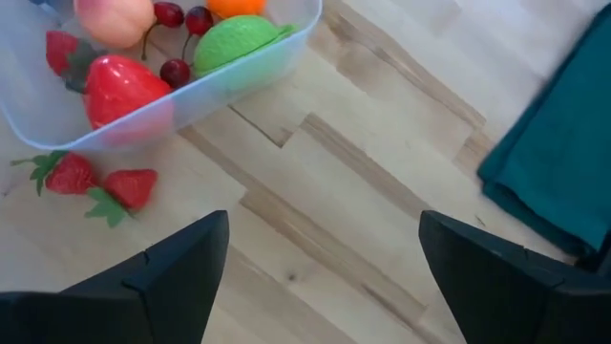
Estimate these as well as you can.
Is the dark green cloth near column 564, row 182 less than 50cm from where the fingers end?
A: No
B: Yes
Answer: B
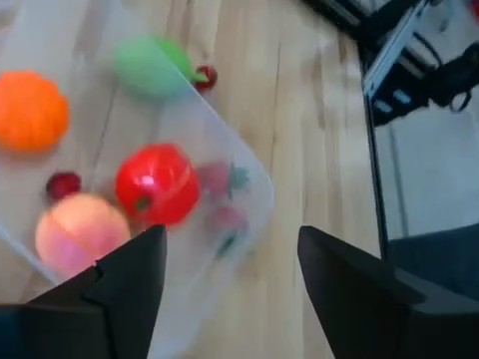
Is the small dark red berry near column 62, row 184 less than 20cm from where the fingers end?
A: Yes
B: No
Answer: A
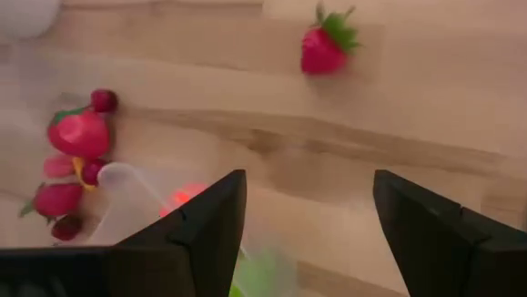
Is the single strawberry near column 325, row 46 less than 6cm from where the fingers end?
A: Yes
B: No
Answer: B
